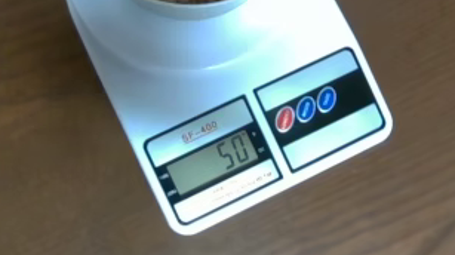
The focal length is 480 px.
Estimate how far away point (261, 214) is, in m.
0.30
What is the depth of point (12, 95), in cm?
30.4
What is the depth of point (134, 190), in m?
0.30
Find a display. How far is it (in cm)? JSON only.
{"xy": [227, 154], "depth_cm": 28.7}
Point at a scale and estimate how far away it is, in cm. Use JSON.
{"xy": [245, 94], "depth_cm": 28.9}
